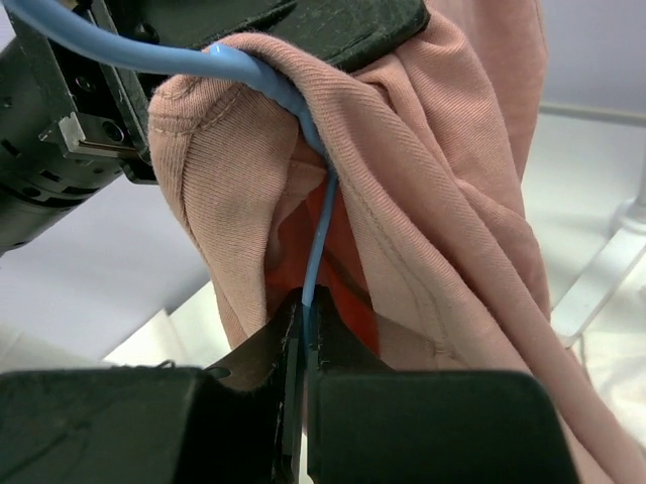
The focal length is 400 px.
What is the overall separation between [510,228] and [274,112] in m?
0.085

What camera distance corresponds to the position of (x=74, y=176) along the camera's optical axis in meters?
0.153

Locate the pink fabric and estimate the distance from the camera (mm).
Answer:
(444,182), 114 mm

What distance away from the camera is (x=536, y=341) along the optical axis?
13.6 centimetres

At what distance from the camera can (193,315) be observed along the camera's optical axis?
70.8cm

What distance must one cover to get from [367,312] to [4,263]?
66.2cm

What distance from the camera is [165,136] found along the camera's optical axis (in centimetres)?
10.0

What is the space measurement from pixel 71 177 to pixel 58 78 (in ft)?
0.164

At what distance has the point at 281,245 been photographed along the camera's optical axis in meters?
0.136

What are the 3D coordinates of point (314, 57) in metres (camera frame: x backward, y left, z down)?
(-0.100, 0.003, -0.047)

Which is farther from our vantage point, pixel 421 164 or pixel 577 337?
pixel 577 337

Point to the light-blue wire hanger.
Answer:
(318, 242)

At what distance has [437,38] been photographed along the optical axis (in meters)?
0.112

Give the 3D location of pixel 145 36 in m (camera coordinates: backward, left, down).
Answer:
(-0.123, 0.056, -0.065)

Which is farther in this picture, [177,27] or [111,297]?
[111,297]

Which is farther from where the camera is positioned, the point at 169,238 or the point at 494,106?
the point at 169,238

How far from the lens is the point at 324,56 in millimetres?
110

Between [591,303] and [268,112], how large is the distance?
40.7 centimetres

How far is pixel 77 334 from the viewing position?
689mm
